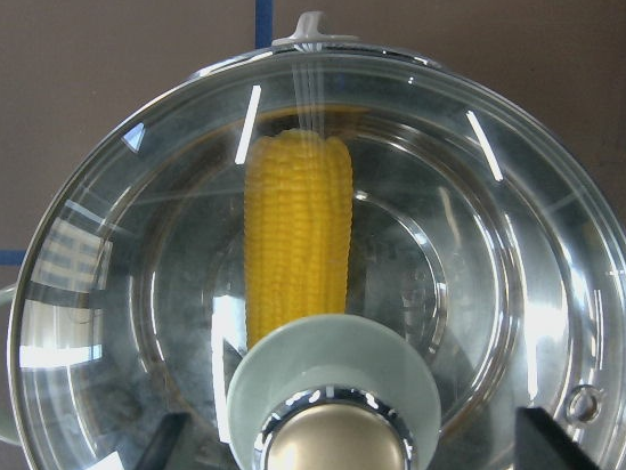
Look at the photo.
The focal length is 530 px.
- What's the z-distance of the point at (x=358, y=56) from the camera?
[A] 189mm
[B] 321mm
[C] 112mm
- [A] 189mm
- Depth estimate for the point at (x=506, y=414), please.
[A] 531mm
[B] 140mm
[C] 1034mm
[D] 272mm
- [D] 272mm
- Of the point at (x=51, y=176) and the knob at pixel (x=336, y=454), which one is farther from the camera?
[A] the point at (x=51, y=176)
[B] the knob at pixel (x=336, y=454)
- [A] the point at (x=51, y=176)
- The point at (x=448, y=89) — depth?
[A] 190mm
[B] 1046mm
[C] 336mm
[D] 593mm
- [A] 190mm
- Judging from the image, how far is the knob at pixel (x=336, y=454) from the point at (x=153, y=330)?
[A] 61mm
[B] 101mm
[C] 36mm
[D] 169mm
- [D] 169mm
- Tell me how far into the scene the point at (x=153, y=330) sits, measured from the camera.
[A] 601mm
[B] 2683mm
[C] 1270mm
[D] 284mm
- [D] 284mm
